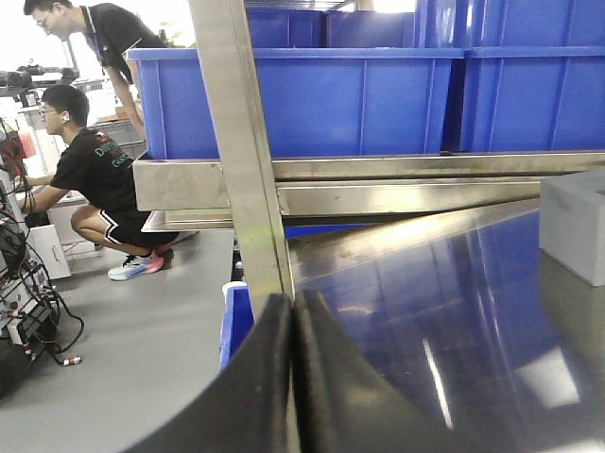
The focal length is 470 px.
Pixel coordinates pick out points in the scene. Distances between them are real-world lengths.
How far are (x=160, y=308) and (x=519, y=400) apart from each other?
1958 millimetres

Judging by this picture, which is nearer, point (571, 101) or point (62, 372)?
point (571, 101)

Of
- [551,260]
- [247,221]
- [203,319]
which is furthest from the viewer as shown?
[203,319]

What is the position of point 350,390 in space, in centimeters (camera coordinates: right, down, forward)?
(0.9, 2.9, 7.5)

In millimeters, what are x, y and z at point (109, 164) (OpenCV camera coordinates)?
(-894, -203, 2259)

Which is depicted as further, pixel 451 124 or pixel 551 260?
pixel 451 124

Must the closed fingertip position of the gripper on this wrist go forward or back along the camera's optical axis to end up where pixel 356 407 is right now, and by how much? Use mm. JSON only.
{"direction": "back", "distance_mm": 51}

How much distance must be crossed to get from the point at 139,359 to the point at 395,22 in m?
1.450

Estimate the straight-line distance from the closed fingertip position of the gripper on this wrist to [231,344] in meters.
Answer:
0.831

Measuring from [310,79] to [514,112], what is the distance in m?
0.316

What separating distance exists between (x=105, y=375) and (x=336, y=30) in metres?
1.410

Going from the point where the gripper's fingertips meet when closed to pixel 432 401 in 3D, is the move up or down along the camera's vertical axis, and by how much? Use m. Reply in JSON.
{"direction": "down", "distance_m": 0.100}

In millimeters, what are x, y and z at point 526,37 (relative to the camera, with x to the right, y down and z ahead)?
(335, -247, 685)

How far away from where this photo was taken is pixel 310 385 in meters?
0.081

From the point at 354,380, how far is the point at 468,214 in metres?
0.594

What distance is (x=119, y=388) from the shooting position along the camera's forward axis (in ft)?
5.296

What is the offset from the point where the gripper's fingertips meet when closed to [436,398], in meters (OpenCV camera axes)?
(0.095, 0.099, 0.196)

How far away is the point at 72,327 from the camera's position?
2.029 meters

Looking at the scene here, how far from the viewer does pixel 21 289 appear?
1782 millimetres

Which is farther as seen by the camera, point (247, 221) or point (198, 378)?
point (198, 378)

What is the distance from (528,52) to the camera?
668 millimetres

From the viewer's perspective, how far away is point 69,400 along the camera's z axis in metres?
1.591

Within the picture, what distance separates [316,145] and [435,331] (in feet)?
1.267

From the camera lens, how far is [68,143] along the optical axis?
2.308 metres

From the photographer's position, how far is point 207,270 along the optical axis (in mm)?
2369

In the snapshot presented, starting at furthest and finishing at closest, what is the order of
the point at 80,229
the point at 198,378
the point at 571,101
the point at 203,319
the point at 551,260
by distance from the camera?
the point at 80,229, the point at 203,319, the point at 198,378, the point at 571,101, the point at 551,260

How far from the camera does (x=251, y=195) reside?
0.613 m
